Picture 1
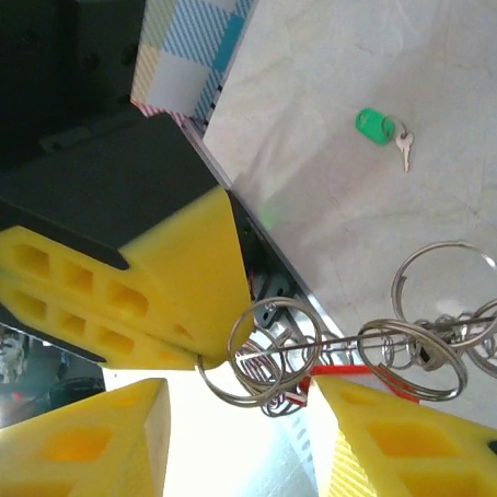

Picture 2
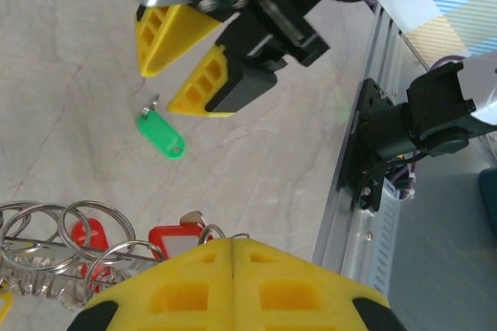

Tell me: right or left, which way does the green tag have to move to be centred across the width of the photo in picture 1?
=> Left.
